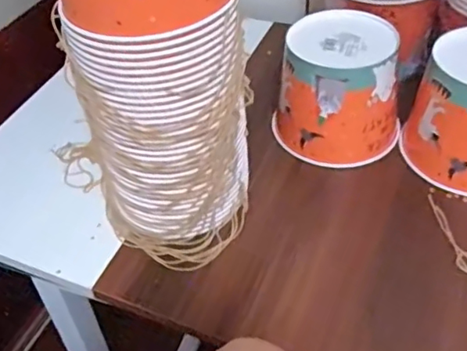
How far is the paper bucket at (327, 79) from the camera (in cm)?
69.8
